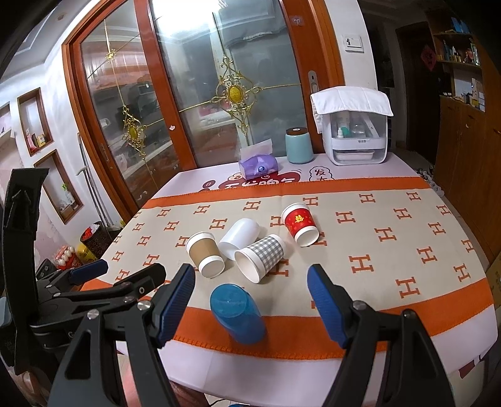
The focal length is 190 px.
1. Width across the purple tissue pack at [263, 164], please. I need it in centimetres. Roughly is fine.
about 8 centimetres
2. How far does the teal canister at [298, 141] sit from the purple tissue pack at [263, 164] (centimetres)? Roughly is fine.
about 16 centimetres
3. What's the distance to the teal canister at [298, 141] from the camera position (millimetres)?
about 685 millimetres
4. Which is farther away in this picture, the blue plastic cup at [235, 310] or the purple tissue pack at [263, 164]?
the purple tissue pack
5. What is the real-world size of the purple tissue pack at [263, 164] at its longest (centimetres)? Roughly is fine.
about 14 centimetres
